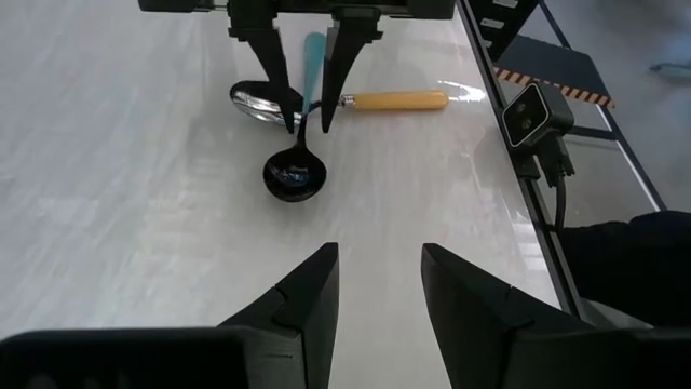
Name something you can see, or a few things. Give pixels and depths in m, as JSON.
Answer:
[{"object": "orange-handled spoon", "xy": [394, 99], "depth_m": 0.299}]

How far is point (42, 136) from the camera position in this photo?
8.74 inches

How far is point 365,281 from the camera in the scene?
0.222m

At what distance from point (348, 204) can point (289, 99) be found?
82 mm

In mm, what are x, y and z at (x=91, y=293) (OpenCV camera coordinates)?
(-137, 50, 184)

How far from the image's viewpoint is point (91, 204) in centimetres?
20.7

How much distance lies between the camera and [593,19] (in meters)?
2.587

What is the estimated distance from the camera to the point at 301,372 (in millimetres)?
59

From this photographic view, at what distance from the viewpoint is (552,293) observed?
24.9 centimetres

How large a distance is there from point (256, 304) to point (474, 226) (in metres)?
0.227

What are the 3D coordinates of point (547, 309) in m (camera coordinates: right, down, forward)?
(0.037, 0.021, 0.065)

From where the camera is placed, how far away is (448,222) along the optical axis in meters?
0.261

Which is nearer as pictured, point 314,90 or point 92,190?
point 92,190

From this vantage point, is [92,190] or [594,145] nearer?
[92,190]

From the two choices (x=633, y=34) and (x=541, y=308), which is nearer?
(x=541, y=308)

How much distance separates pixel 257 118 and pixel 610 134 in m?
2.211

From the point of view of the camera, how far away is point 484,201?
28.0 centimetres

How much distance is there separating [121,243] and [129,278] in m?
0.022
